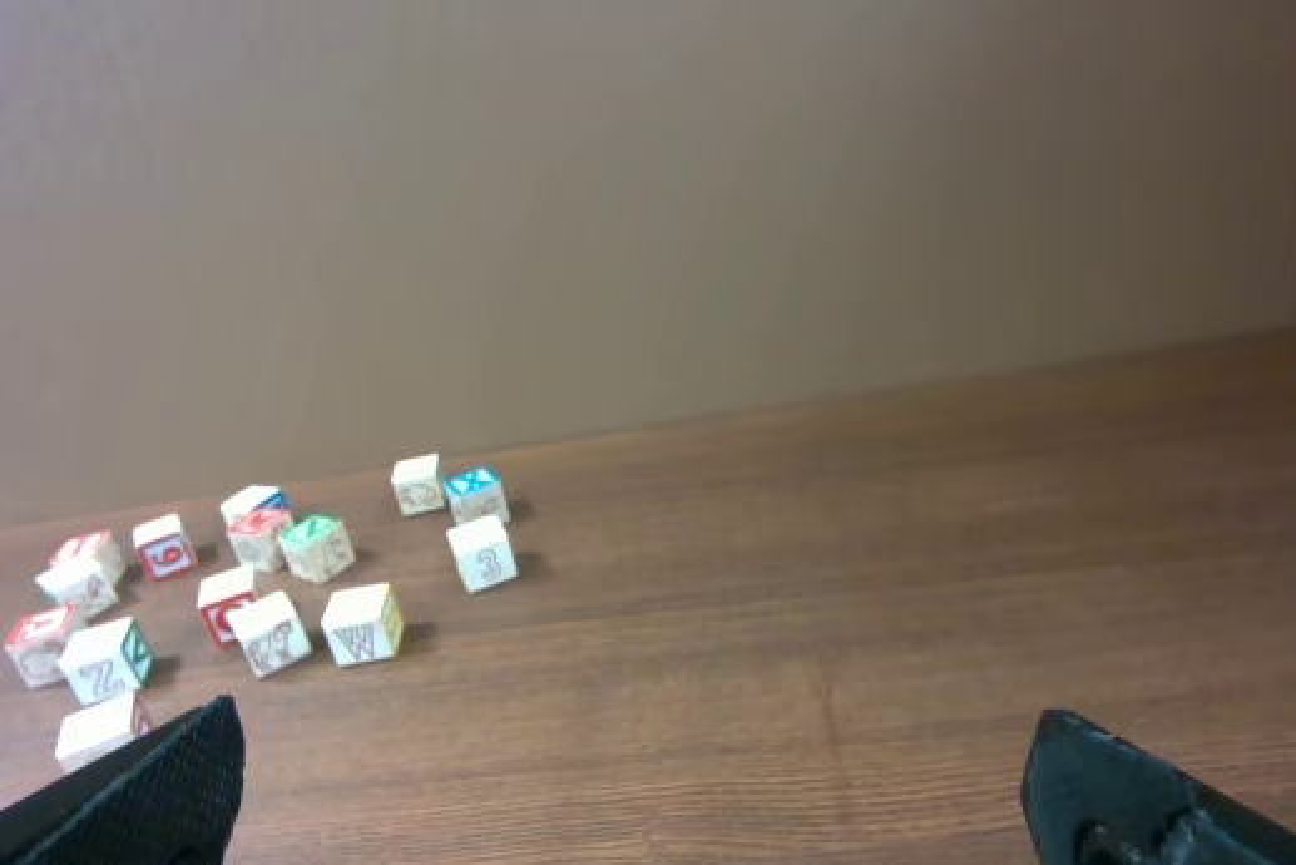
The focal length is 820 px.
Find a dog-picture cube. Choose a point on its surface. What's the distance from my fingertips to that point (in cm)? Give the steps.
Where the fingertips would meet: pixel (632, 748), depth ≈ 9.5 cm
Dog-picture cube: pixel (266, 625), depth ≈ 41.8 cm
Ahead = object depth - fingertip depth = 41.8 - 9.5 = 32.3 cm
Right of the fingertips ≈ -18.9 cm
Down from the fingertips ≈ 5.6 cm
Straight-line distance = sqrt(ahead^2 + right^2 + down^2) = sqrt(32.3^2 + (-18.9)^2 + 5.6^2) = 37.8 cm
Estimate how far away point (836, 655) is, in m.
0.37
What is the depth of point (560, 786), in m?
0.33
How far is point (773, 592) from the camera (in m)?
0.42
